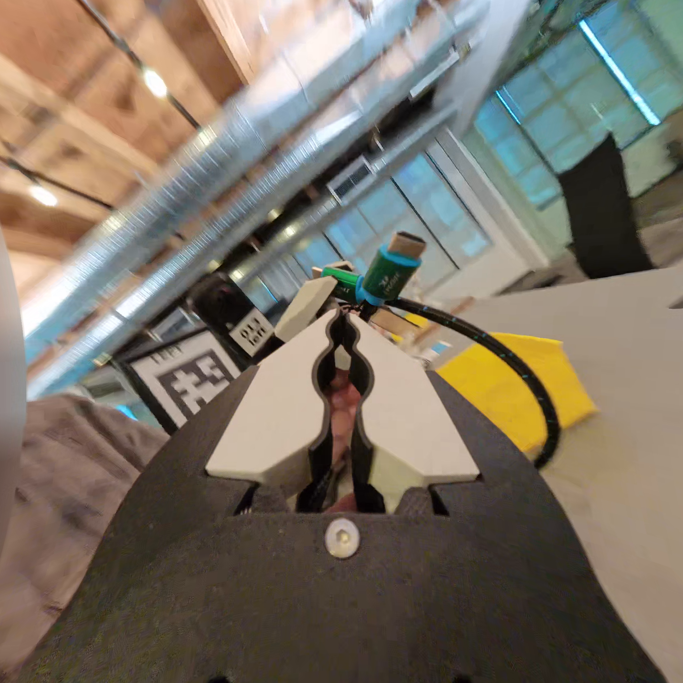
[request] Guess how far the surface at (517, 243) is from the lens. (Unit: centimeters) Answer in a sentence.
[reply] Relative to the camera, the surface at (517, 243) sits at a depth of 473.1 cm.
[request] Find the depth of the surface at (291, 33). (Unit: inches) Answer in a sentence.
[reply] The distance between the lens and the surface at (291, 33) is 100.7 in.
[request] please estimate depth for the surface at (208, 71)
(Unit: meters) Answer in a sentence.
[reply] From where the picture was taken, the surface at (208, 71) is about 2.409 m away.
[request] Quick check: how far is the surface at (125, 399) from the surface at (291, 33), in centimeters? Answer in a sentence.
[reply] Between the surface at (125, 399) and the surface at (291, 33), the distance is 506.8 cm.
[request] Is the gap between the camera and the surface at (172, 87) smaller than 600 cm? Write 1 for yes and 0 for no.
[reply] 1
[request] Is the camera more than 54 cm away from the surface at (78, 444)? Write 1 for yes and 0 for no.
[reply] 0
